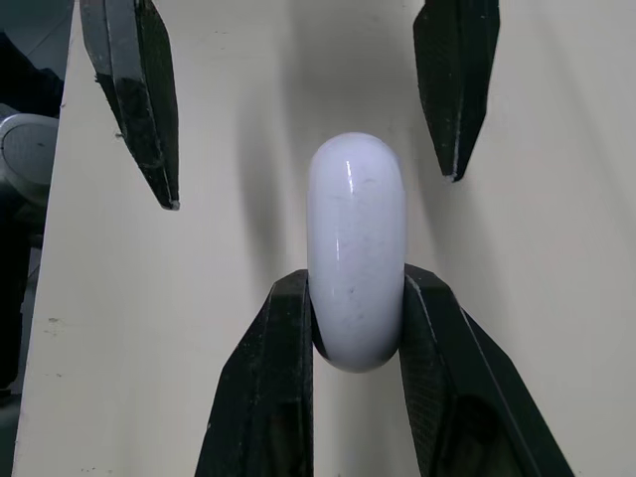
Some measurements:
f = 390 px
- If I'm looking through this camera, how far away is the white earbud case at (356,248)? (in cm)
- 7.3 cm.
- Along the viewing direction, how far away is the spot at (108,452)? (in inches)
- 6.0 in.
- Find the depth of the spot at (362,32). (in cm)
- 20.7 cm.
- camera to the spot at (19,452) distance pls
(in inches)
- 6.1 in.
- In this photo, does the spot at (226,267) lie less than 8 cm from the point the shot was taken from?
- No.
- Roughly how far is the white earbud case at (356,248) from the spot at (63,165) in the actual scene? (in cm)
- 18.4 cm.
